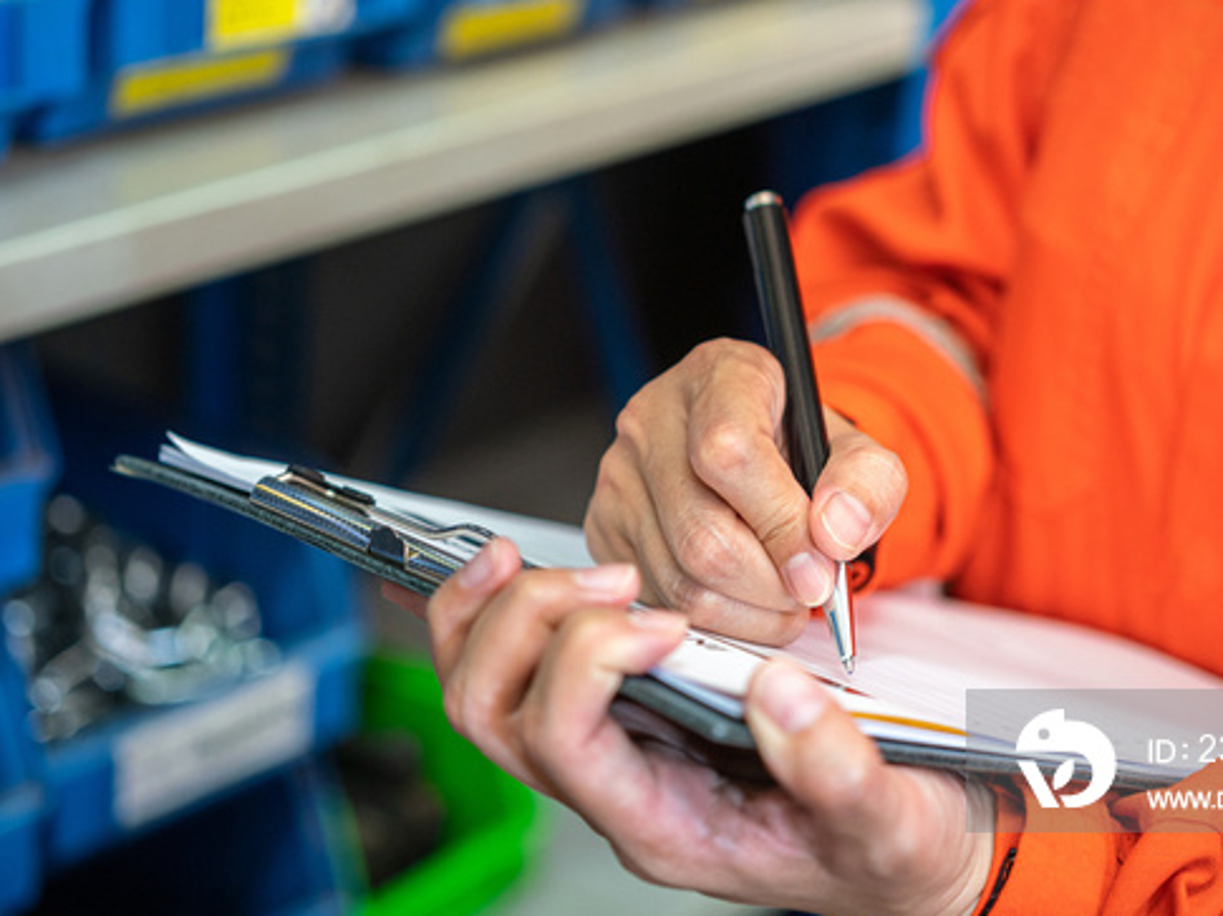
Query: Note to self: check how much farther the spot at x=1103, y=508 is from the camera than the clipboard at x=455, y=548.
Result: It's 21.3cm farther away.
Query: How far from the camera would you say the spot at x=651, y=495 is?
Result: The spot at x=651, y=495 sits about 79.1cm away.
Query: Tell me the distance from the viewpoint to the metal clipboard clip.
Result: I'd estimate 71.6cm.
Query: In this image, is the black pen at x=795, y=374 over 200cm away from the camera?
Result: No
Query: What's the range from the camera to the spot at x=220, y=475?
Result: Somewhere near 72.4cm.
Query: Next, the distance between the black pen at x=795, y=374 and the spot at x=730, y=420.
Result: Somewhere around 3.0cm.
